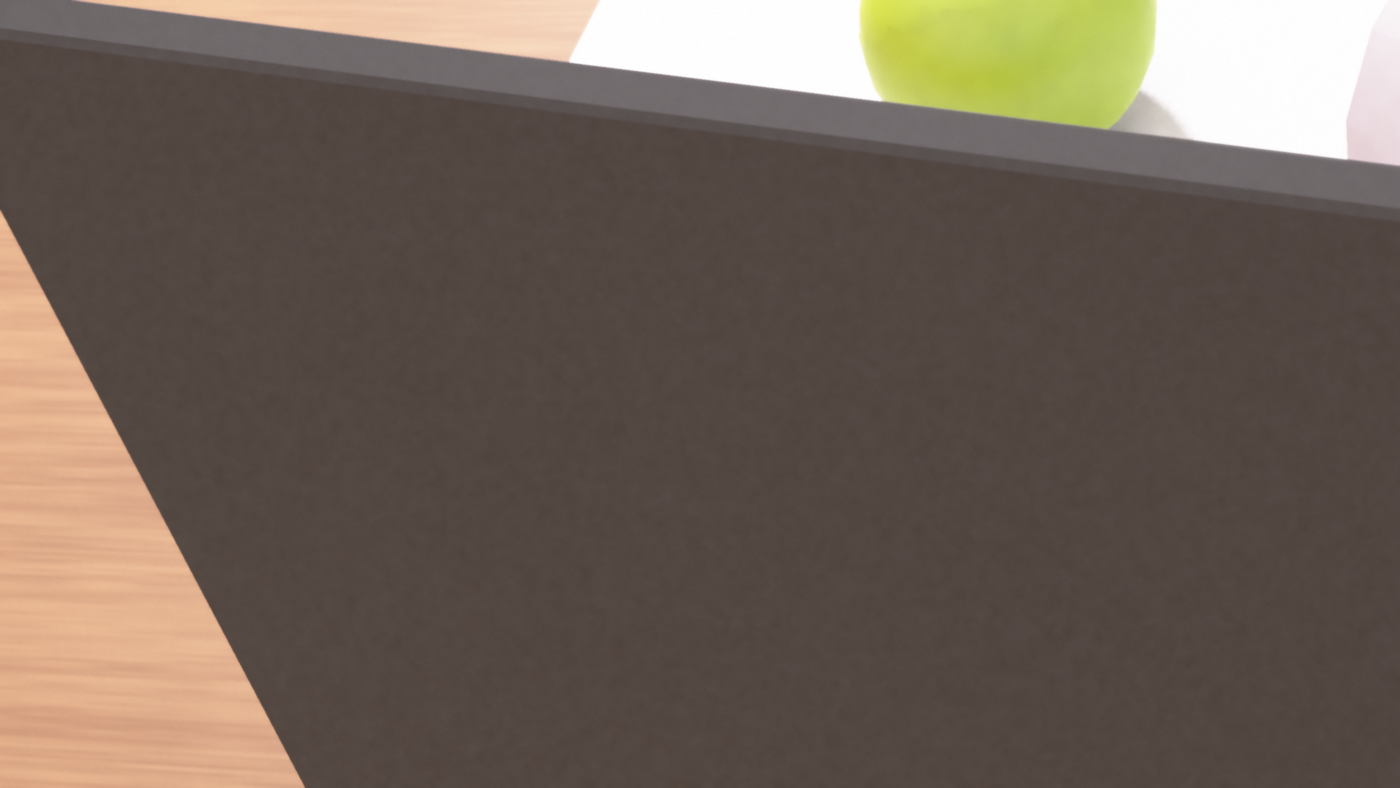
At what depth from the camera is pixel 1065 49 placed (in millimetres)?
1188

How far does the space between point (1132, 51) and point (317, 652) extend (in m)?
0.524

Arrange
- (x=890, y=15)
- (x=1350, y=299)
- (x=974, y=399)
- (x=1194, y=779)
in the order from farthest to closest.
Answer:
(x=890, y=15)
(x=1194, y=779)
(x=974, y=399)
(x=1350, y=299)

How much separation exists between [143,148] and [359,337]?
0.123ft

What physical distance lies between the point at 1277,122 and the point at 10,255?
13.07 inches

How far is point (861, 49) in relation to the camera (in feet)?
4.005

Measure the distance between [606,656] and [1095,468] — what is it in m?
0.103

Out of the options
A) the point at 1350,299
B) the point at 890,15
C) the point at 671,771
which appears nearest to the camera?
the point at 1350,299

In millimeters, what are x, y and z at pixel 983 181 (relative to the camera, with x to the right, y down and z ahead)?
(32, -24, 570)

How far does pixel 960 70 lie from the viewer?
119.1cm

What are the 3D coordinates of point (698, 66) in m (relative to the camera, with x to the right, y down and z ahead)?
(0.000, -0.083, 1.290)

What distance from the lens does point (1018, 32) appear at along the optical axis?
1.186 meters

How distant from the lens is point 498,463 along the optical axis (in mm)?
657

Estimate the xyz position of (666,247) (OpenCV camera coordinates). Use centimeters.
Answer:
(-0.4, -1.7, 60.5)

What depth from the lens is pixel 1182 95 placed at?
1236 millimetres

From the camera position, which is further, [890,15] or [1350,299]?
[890,15]

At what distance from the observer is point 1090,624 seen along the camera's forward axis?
2.064 feet

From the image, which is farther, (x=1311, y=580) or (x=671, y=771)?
(x=671, y=771)

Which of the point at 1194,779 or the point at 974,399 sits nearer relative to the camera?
the point at 974,399

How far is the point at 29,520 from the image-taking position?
1245 mm

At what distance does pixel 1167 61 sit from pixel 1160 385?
0.668 metres

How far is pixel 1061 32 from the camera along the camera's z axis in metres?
1.187

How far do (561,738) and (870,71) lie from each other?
529 millimetres
